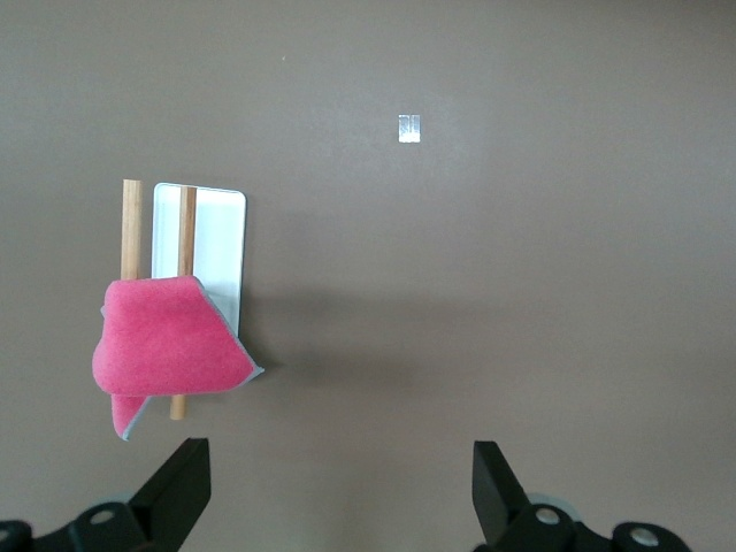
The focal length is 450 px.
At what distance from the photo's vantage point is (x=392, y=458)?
586mm

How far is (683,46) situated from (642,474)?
21.06 inches

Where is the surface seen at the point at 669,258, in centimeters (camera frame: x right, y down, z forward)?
(36.8, -2.8, 54.5)

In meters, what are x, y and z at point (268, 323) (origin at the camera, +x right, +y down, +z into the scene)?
(-0.128, 0.053, 0.553)

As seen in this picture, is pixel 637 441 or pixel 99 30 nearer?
pixel 99 30

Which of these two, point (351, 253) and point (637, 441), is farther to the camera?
point (637, 441)

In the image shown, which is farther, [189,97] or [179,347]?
[189,97]

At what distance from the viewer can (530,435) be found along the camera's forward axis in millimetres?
582

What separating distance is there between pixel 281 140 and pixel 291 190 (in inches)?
2.27

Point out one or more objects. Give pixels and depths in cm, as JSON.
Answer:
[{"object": "cloth", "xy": [169, 351], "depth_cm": 43.0}]

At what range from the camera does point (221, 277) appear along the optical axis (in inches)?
21.25

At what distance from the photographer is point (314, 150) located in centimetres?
51.9

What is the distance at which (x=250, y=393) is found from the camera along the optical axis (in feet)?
1.86

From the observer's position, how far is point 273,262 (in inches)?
21.30

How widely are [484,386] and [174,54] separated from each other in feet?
1.78

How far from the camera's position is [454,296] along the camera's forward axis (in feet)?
1.80

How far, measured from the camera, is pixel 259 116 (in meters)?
0.51

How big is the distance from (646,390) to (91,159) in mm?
745
